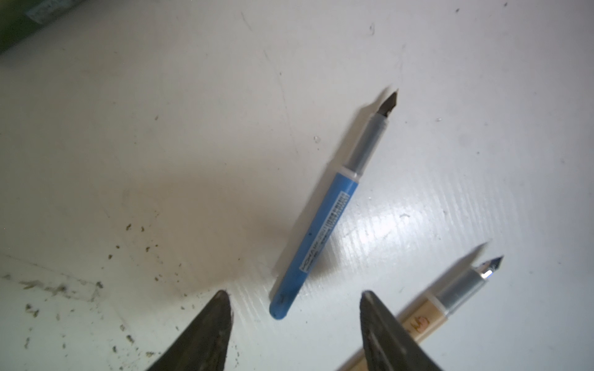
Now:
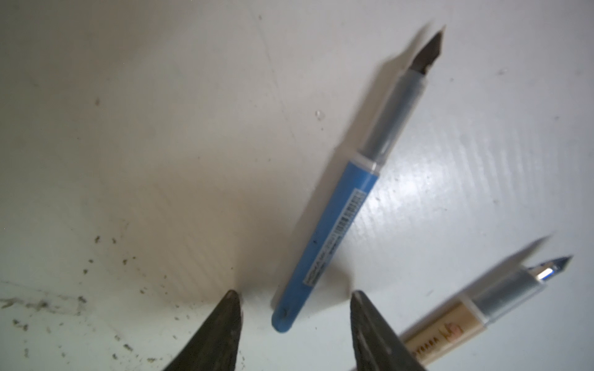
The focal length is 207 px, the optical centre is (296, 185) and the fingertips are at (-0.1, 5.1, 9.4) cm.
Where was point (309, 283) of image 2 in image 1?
[305, 270]
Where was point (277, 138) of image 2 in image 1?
[286, 153]
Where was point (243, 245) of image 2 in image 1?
[251, 238]
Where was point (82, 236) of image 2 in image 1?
[116, 223]
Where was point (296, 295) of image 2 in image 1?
[293, 280]
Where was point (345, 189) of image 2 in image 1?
[334, 192]
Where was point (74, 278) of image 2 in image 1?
[98, 263]
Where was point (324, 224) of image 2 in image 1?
[318, 220]
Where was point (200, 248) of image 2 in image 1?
[214, 239]
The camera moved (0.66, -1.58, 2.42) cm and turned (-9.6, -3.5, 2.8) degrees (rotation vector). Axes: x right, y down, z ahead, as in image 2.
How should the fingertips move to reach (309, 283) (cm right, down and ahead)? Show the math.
In image 1: (305, 270)
Lens distortion: small
With the camera's turn undone = (305, 270) rotated by (9.6, 3.5, -2.8) degrees = (320, 231)
Disparity in y = 231 − 283 = -52 px
Pixels from centre = 231 − 185 = 46 px
Depth = (focal length × move down − pixels from centre × move ahead) / disparity = (207 × (-1.58) − 46 × 2.42) / (-52) = (-327.06 − 111.32) / (-52) = -438.38 / (-52) = 8.4 cm
Right of the camera ≈ 0.5 cm
Down from the camera ≈ 3.8 cm
From the fingertips = (right, down, depth) − fingertips = (0.5, 3.8, 8.4) − (-0.1, 5.1, 9.4) = (0.6, -1.3, -1.0) cm
Between the fingers? maybe
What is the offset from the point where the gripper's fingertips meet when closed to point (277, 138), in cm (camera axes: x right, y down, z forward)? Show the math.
In image 1: (286, 153)
Lens distortion: small
With the camera's turn undone = (286, 153) rotated by (9.6, 3.5, -2.8) degrees = (296, 117)
Disparity in y = 117 − 138 = -21 px
Pixels from centre = 117 − 185 = -68 px
Depth = (focal length × move down − pixels from centre × move ahead) / disparity = (207 × (-1.58) − (-68) × 2.42) / (-21) = (-327.06 − (-164.56)) / (-21) = -162.5 / (-21) = 7.7 cm
Right of the camera ≈ -0.7 cm
Down from the camera ≈ -1.6 cm
From the fingertips = (right, down, depth) − fingertips = (-0.7, -1.6, 7.7) − (-0.1, 5.1, 9.4) = (-0.6, -6.7, -1.7) cm
Between the fingers? no
